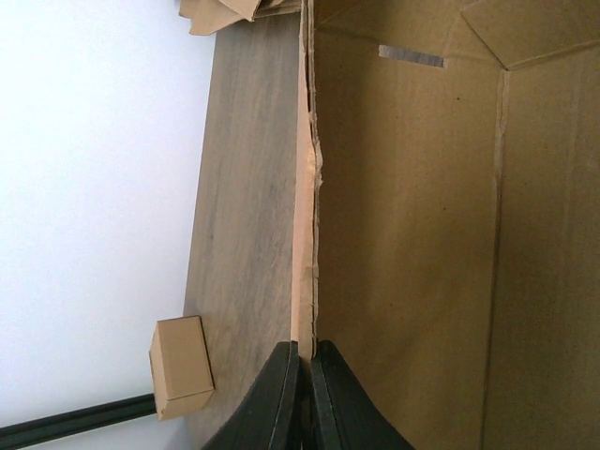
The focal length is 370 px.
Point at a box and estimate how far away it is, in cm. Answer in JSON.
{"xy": [182, 377], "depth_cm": 48.5}
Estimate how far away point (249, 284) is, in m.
0.390
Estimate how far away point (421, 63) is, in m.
0.134
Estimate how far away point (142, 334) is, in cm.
65.7
